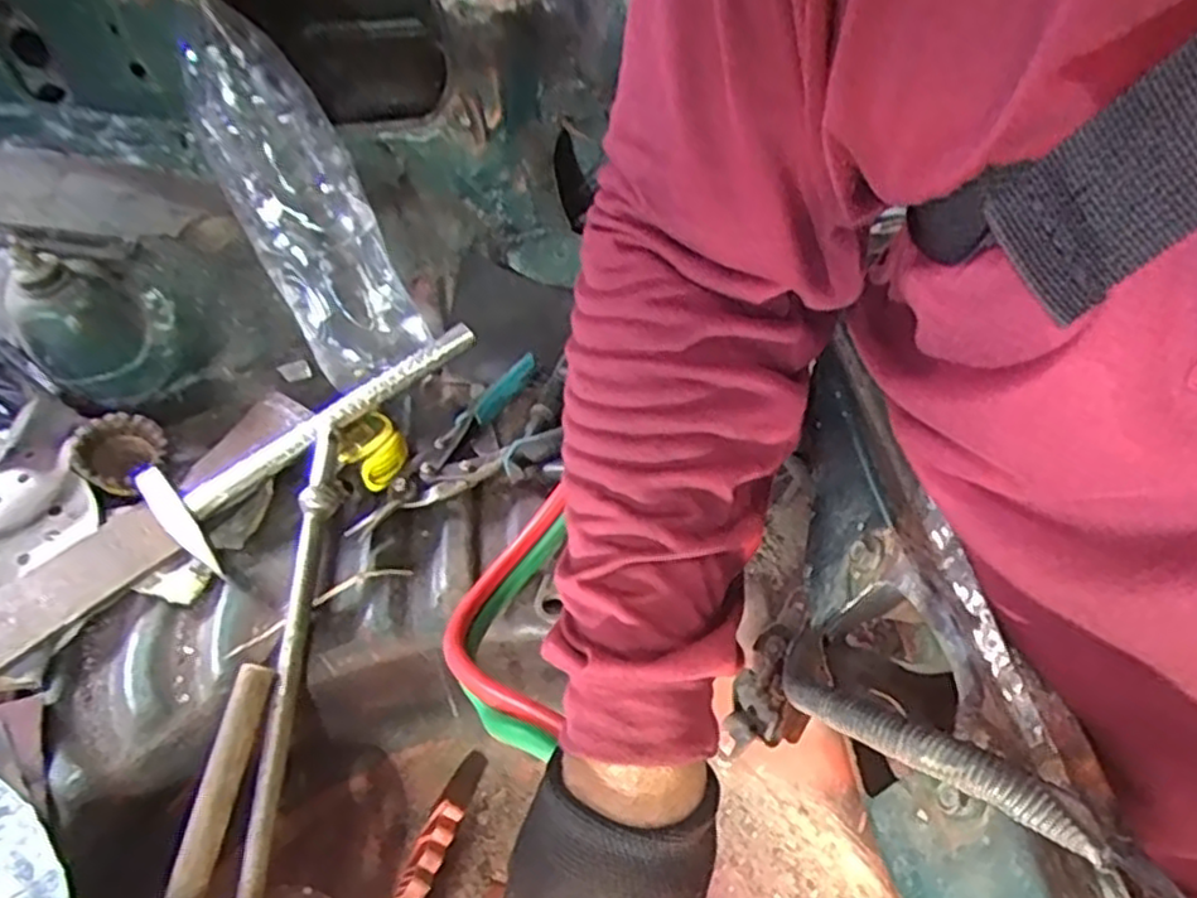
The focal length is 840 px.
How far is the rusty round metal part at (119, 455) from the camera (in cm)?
66.7
